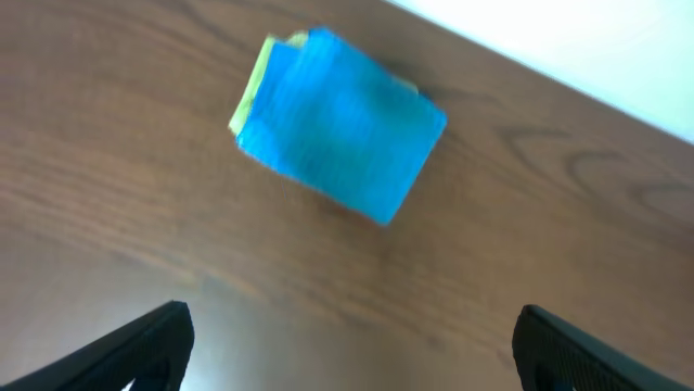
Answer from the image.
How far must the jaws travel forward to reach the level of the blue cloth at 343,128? 22.6cm
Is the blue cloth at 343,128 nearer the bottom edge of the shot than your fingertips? no
